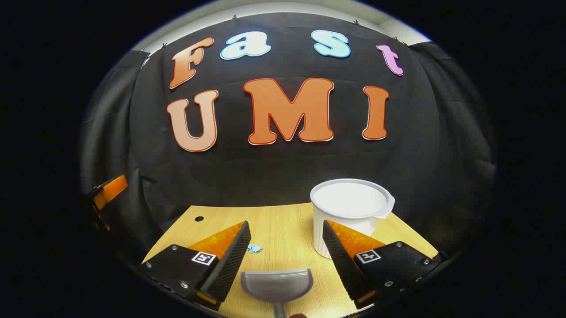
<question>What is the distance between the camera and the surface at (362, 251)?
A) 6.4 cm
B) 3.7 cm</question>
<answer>A</answer>
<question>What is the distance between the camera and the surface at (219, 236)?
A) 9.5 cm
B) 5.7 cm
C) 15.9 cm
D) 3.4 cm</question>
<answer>A</answer>
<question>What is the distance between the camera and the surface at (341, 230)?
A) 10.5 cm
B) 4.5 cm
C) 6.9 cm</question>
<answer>A</answer>
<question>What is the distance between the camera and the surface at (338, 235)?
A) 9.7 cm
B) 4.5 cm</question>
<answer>A</answer>
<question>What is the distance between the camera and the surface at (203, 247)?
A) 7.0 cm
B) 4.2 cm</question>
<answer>A</answer>
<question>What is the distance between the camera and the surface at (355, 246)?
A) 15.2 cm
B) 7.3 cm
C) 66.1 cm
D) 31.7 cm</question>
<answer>B</answer>
